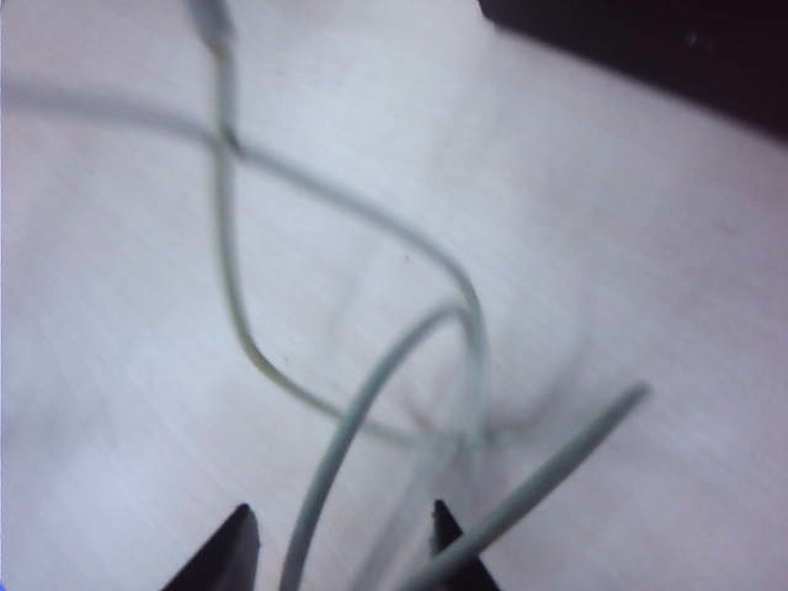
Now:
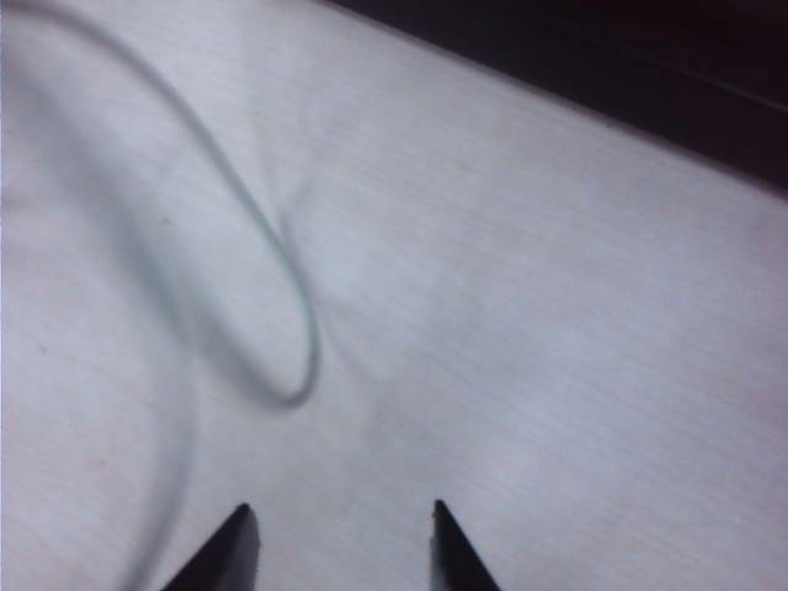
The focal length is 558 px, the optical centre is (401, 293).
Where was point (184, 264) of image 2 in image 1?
[418, 300]
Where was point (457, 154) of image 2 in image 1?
[717, 217]
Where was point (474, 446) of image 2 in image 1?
[713, 529]
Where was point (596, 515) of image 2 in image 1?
out of view
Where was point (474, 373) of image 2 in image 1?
[719, 451]
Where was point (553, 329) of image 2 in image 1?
out of view
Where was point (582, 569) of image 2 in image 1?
out of view
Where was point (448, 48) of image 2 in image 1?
[715, 109]
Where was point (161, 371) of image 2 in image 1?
[388, 396]
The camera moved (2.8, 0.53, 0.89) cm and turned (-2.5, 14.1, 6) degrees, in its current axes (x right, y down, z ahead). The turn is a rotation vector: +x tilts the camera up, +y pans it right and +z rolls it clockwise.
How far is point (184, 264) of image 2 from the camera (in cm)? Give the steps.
In image 1: (418, 300)
Lens distortion: small
Corrected for the turn = (418, 300) rotated by (2.5, -14.1, -6) degrees = (278, 281)
Shift in x = 278 − 184 = 94 px
Pixels from centre = 278 − 401 = -123 px
Depth = (focal length × move right − pixels from centre × move ahead) / shift = (558 × 2.8 − (-123) × 0.89) / 94 = (1562.4 − (-109.47)) / 94 = 1671.87 / 94 = 17.8 cm
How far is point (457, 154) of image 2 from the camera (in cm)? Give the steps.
In image 1: (717, 217)
Lens distortion: small
Corrected for the turn = (717, 217) rotated by (2.5, -14.1, -6) degrees = (547, 177)
Shift in x = 547 − 457 = 90 px
Pixels from centre = 547 − 401 = 146 px
Depth = (focal length × move right − pixels from centre × move ahead) / shift = (558 × 2.8 − 146 × 0.89) / 90 = (1562.4 − 129.94) / 90 = 1432.46 / 90 = 15.9 cm
